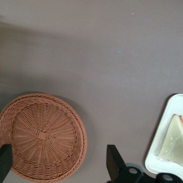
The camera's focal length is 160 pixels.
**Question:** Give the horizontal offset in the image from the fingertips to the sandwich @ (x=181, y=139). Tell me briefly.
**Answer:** Around 0.318 meters right.

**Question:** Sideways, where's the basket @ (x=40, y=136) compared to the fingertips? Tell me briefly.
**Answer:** 0.091 meters left or so.

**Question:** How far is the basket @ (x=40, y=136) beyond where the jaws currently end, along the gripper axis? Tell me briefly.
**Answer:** 0.347 meters ahead.

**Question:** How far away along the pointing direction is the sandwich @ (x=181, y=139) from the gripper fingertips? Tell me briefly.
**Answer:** Around 0.265 meters to go.

